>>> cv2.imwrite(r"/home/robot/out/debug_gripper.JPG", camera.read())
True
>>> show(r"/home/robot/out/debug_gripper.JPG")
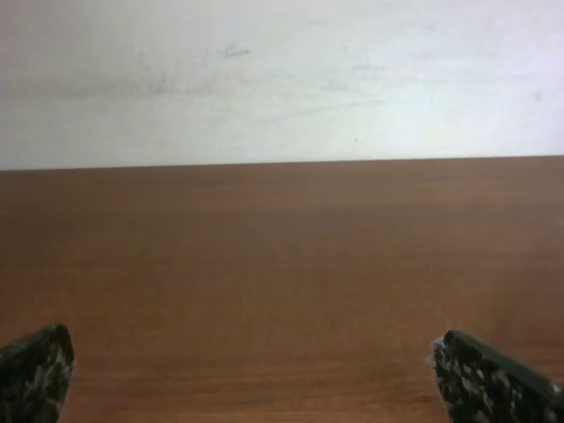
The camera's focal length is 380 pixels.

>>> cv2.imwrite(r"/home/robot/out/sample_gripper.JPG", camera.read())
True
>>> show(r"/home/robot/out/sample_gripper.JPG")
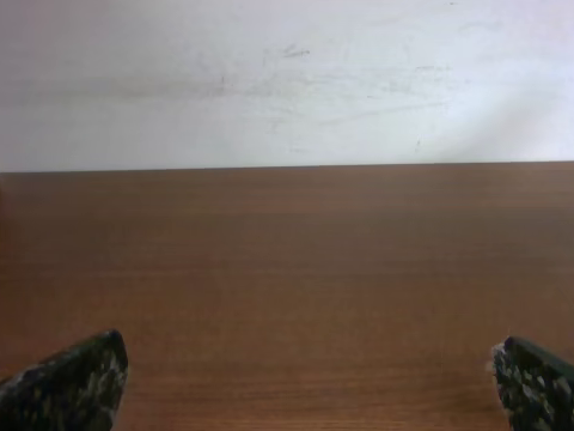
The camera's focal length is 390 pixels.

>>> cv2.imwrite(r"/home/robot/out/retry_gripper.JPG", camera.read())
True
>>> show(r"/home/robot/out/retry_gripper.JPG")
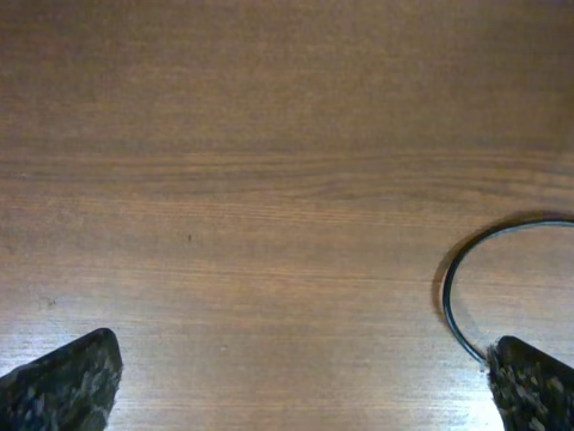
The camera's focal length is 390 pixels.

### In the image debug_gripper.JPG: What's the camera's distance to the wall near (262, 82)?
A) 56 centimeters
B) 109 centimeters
A) 56 centimeters

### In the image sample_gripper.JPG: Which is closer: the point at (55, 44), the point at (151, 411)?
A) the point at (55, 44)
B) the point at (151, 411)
B) the point at (151, 411)

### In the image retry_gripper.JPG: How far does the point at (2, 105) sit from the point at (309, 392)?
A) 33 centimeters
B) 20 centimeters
A) 33 centimeters

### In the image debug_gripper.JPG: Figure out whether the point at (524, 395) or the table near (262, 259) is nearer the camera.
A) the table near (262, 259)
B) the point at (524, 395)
B) the point at (524, 395)

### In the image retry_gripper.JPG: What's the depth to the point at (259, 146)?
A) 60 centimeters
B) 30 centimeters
B) 30 centimeters

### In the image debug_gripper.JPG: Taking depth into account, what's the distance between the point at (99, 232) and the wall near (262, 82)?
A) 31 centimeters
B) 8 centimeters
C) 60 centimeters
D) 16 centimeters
A) 31 centimeters

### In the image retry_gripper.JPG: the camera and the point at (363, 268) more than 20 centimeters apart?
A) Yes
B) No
A) Yes

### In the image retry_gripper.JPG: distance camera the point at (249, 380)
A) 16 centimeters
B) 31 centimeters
B) 31 centimeters

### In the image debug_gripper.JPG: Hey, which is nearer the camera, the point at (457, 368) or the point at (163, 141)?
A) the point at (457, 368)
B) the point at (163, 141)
A) the point at (457, 368)

